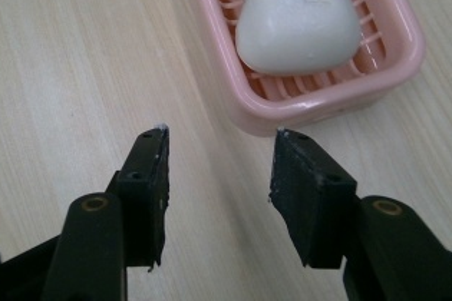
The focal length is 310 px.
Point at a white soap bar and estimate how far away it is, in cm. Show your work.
Position in the image: (297, 32)
Opposite edges: (240, 16), (356, 16)
Span in the image = 356 − 240 = 116 px
Physical span ≈ 4.5 cm
Distance from the camera = focal length × physical span / span in the image = 310 × 4.5 / 116 = 12.0 cm
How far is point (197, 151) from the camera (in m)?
0.163
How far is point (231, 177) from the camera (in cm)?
15.9
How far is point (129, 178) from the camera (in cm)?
7.2
